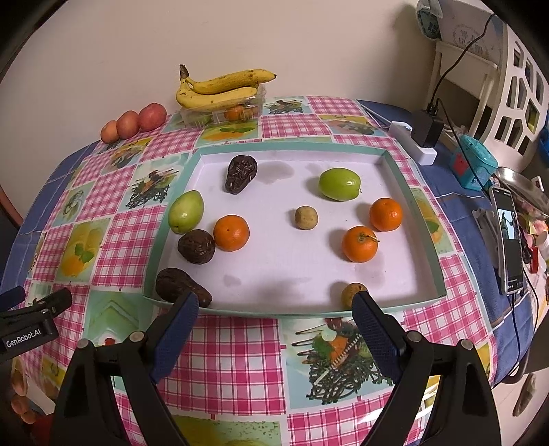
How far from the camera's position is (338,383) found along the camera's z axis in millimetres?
138

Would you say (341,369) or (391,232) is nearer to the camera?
(341,369)

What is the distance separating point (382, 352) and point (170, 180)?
0.334 metres

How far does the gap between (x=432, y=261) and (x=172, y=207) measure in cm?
28.7

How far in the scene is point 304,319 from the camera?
0.176m

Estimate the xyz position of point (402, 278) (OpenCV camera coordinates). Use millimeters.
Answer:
(134, 45, 187)

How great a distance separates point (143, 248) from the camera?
8.96 inches

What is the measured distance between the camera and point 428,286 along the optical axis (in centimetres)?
17.3

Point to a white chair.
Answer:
[514,68]

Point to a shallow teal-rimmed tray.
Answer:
[408,192]

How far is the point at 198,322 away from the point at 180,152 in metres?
0.293

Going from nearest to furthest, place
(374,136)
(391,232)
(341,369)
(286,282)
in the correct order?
1. (341,369)
2. (286,282)
3. (391,232)
4. (374,136)

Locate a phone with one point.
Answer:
(510, 236)

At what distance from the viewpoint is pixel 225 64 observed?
388 millimetres

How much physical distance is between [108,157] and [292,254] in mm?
493

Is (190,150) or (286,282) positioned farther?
(190,150)

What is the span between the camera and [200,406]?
5.03 inches

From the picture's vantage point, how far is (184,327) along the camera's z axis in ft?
0.284

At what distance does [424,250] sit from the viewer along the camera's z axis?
0.189 meters

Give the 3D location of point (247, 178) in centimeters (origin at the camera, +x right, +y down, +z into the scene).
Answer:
(-3.2, -7.1, 25.5)

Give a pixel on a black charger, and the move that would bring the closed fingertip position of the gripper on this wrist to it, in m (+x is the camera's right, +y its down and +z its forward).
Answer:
[423, 132], offset (0.264, -0.219, 0.138)

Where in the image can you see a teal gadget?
[475, 164]
